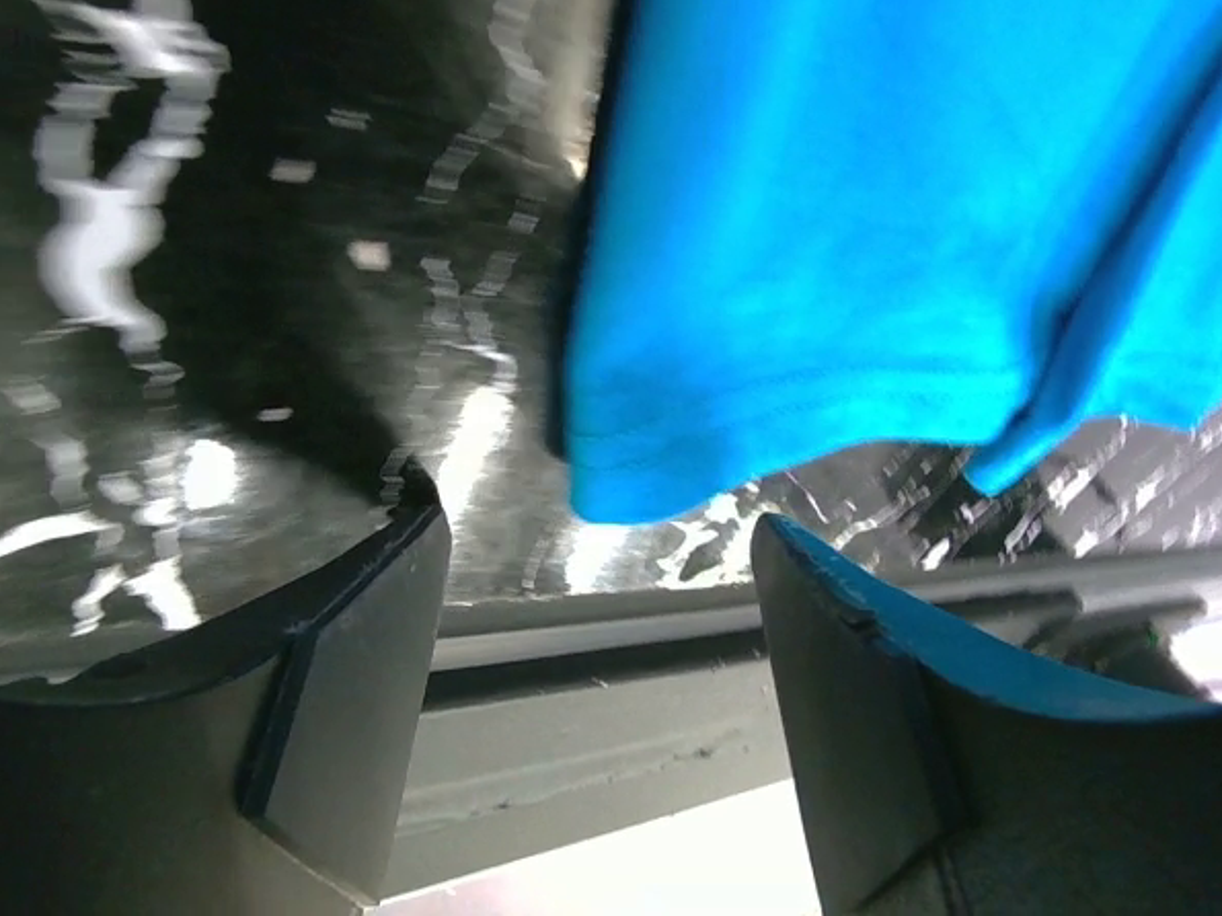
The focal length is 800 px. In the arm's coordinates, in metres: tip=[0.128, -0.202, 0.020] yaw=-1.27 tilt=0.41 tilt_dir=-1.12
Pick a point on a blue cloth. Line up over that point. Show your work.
Blue cloth: at (929, 177)
Where the gripper would land: (592, 525)
Error right in the image: about 0.060 m
Error up in the image: about 0.058 m
Image right, in the arm's axes = (cos(yaw), sin(yaw)) = (cos(-1.27), sin(-1.27)) = (0.296, -0.955)
Image up, in the arm's axes = (-sin(yaw), cos(yaw)) = (0.955, 0.296)
Move = error right * image right + error up * image up = 0.060 * (0.296, -0.955) + 0.058 * (0.955, 0.296) = (0.073, -0.040) m
Goal = tip + move = (0.128, -0.202) + (0.073, -0.040) = (0.201, -0.242) m
Length of the move = sqrt(0.073^2 + (-0.040)^2) = 0.083 m
Lined up before the move (within 0.02 m)? 0.083 >= 0.02, so no
